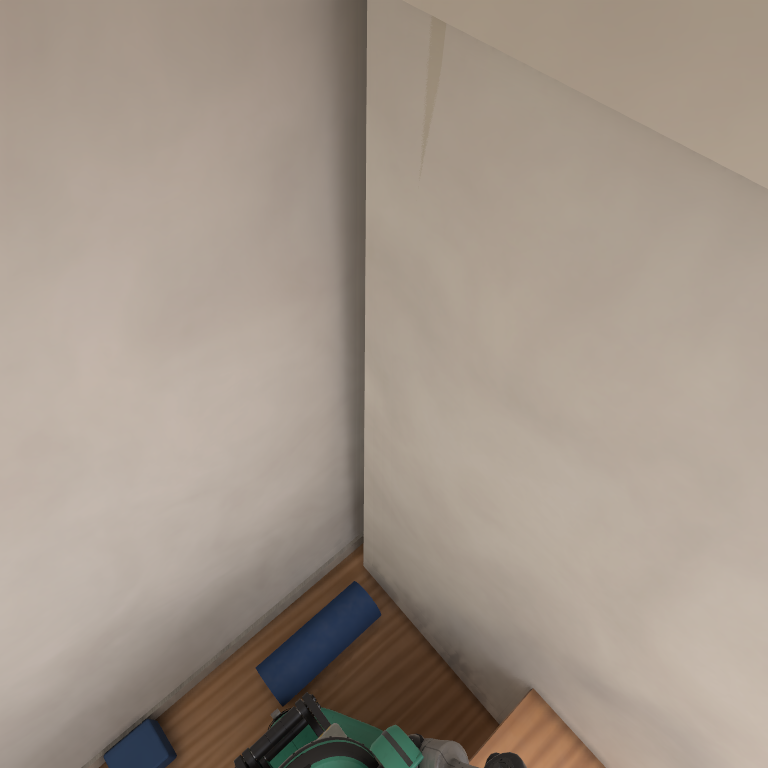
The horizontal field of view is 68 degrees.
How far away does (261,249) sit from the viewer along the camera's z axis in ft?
3.15

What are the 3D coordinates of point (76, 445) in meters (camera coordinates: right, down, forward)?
(-0.525, 0.105, 0.961)

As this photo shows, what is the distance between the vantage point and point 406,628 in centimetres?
239.3

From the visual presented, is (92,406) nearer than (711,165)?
No

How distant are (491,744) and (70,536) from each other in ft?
4.00

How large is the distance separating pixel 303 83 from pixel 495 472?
2.414 ft

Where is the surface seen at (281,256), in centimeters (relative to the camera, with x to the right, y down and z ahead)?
(-18.3, -22.8, 100.6)

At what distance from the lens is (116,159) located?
693 mm

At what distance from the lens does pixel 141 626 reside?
1.59 m

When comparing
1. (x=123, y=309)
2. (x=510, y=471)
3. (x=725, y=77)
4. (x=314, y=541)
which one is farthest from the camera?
(x=314, y=541)

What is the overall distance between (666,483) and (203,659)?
6.564 ft

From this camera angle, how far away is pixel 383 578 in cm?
234.5

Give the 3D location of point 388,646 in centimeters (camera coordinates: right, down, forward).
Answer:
(1.9, 109.7, 235.1)

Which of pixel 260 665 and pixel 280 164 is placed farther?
pixel 260 665

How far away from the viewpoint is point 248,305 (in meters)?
1.03

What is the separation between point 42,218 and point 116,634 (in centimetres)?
125.4

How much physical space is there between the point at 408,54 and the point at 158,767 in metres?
2.37

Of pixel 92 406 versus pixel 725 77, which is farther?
pixel 92 406

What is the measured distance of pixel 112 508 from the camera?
1145 mm

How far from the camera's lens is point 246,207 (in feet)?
2.89

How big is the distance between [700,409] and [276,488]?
1221 mm

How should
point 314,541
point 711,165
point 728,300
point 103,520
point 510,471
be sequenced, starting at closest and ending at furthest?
point 711,165, point 728,300, point 510,471, point 103,520, point 314,541

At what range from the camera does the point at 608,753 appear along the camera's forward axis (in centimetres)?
144.3
